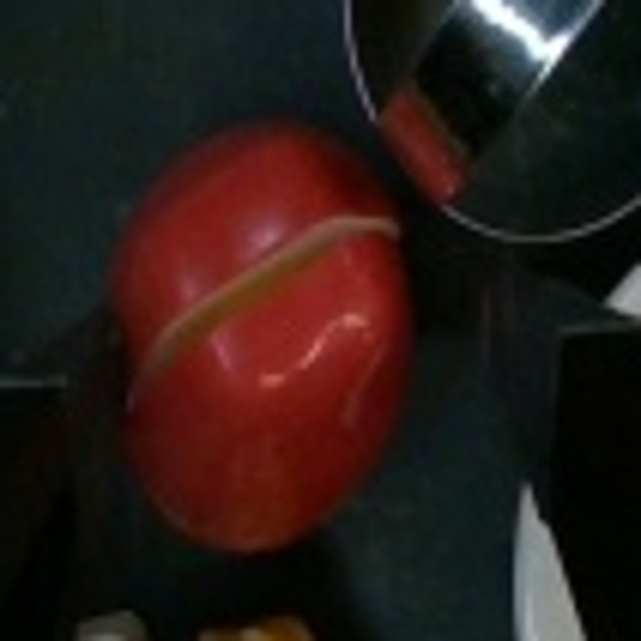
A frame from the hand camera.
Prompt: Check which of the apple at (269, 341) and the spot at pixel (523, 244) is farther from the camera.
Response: The spot at pixel (523, 244).

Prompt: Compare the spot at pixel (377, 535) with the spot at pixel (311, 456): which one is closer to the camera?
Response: The spot at pixel (311, 456).

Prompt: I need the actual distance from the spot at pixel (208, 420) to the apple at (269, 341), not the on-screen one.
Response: 13 mm.

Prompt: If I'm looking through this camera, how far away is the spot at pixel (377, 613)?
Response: 193 mm.

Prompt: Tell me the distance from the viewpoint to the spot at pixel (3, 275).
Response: 195 mm.

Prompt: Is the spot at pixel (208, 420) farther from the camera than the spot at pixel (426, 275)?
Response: No.

